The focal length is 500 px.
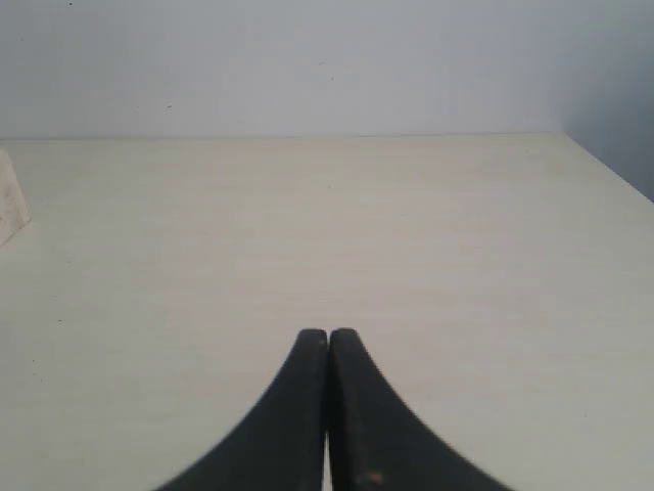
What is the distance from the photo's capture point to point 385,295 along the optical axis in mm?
402

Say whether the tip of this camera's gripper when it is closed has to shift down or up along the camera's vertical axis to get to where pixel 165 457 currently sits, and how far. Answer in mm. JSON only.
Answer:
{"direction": "down", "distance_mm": 98}

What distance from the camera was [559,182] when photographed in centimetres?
57.2

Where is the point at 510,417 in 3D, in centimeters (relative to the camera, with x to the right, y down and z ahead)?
(11.3, 11.7, 31.1)

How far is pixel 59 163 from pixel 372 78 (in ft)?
1.254

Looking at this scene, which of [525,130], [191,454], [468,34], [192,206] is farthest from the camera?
[525,130]

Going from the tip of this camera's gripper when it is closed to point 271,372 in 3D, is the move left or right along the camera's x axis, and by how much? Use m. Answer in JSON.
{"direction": "left", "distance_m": 0.036}

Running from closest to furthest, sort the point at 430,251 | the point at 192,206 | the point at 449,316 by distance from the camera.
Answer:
1. the point at 449,316
2. the point at 430,251
3. the point at 192,206

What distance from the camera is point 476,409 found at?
315 millimetres

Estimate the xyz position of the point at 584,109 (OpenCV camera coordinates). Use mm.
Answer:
(342, -153, 673)

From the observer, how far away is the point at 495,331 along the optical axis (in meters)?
0.371

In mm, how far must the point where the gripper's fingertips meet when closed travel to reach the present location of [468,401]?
233

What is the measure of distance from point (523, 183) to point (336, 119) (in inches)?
9.66

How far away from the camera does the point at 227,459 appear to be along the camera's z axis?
6.7 centimetres

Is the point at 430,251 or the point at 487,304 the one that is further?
the point at 430,251

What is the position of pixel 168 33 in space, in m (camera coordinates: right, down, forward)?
(-0.182, -0.223, 0.588)

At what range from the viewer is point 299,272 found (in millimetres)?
424

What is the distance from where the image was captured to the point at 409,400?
31.8cm

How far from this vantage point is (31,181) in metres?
0.539

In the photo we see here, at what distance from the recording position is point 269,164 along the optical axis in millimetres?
596

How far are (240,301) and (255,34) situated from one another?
347mm

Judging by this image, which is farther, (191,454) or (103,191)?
(103,191)

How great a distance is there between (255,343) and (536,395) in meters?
0.189

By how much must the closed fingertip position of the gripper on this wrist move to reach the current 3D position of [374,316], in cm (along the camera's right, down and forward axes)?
(3.7, 3.7, 26.0)

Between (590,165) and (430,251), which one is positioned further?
(590,165)

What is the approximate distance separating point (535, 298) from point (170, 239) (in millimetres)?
317

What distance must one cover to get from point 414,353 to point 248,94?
41.3 centimetres
